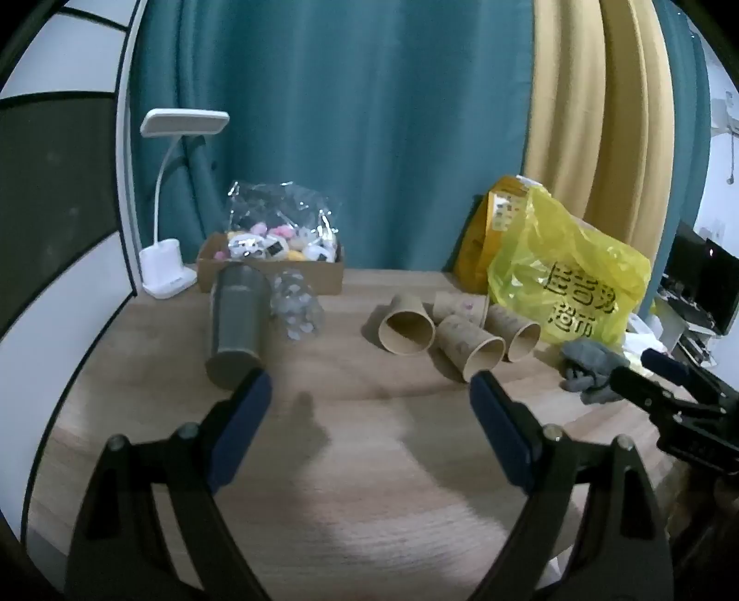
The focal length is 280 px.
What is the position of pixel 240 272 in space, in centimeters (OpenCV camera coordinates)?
(-17.0, -3.7, 35.3)

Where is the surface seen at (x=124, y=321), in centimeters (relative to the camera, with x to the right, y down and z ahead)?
(-40.8, 3.7, 34.3)

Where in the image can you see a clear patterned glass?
(295,307)

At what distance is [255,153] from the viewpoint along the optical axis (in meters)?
0.440

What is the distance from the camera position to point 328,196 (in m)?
0.530

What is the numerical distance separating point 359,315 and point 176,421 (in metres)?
0.318

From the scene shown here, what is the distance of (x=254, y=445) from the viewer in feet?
0.784

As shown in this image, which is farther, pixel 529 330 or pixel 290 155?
pixel 290 155

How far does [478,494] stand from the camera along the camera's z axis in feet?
0.707

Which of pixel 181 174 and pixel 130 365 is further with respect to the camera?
pixel 181 174

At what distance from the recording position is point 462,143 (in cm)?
48.5

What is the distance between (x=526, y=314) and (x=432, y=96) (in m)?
0.451

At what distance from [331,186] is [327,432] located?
0.443 metres

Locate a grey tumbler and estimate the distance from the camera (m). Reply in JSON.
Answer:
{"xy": [238, 323], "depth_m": 0.287}

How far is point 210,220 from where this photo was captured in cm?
47.0

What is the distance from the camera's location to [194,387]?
0.283 m

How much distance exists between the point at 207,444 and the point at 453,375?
1.147 feet

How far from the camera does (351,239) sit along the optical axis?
60.0cm

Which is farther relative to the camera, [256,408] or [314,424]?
[314,424]
